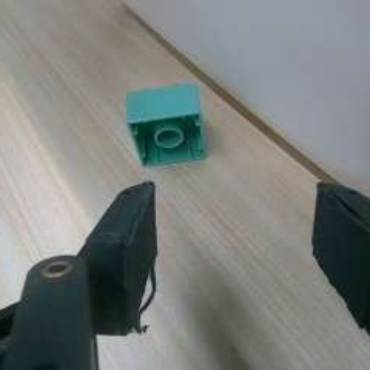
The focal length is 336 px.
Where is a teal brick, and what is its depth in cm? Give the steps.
Location: (165, 123)
Endpoints: (160, 88), (170, 162)
Span in pixels = √((170 - 160)² + (162 - 88)²) = 75 px
True span ≈ 3.6 cm
Depth = focal length × true span / span in pixels = 336 × 3.6 / 75 = 16.1 cm
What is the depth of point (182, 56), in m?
0.213
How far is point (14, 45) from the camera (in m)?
0.230
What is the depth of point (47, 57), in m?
0.220
